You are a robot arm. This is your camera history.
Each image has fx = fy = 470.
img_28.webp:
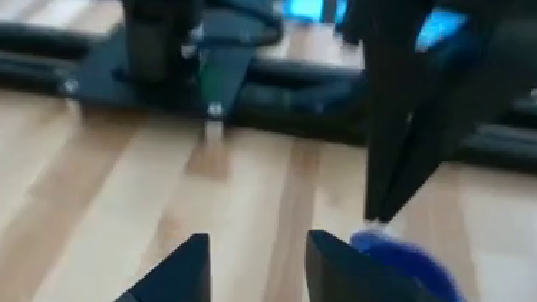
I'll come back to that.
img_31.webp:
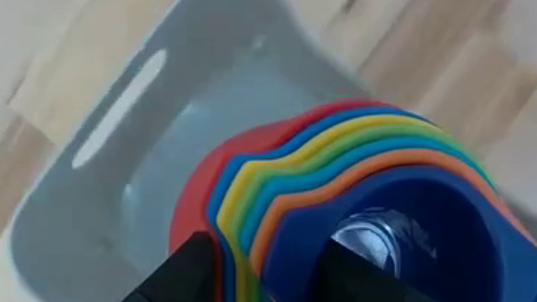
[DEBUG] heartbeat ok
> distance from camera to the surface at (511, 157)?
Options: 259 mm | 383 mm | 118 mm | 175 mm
259 mm
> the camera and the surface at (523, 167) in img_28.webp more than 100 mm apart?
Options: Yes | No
Yes
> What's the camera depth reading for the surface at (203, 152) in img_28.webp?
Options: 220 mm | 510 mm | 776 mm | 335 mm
335 mm
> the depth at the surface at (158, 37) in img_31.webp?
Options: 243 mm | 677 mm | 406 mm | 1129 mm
243 mm
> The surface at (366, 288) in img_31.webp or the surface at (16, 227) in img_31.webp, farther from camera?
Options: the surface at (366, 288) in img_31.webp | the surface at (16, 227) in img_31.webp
the surface at (16, 227) in img_31.webp
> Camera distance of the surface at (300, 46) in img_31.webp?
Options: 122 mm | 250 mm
250 mm
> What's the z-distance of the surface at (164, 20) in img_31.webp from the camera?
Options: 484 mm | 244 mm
244 mm
